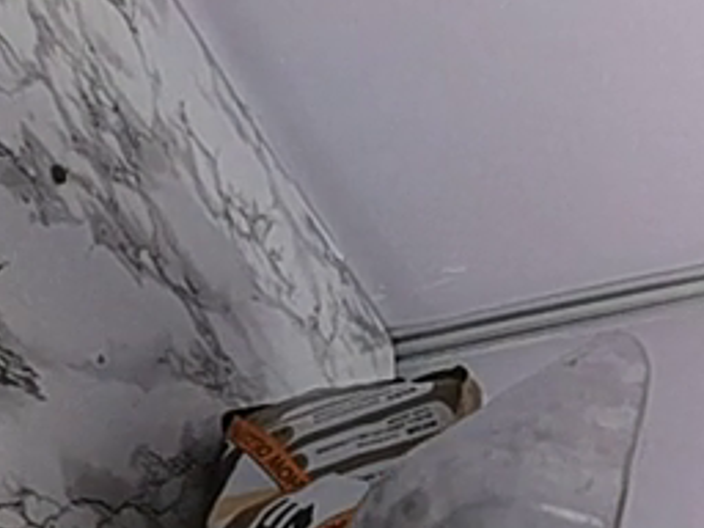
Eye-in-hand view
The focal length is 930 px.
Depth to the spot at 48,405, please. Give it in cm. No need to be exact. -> 39 centimeters
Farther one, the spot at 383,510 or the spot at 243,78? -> the spot at 243,78
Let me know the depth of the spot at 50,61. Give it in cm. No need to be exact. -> 45 centimeters
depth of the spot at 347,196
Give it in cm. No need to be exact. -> 86 centimeters
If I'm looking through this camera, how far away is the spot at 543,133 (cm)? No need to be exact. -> 80 centimeters
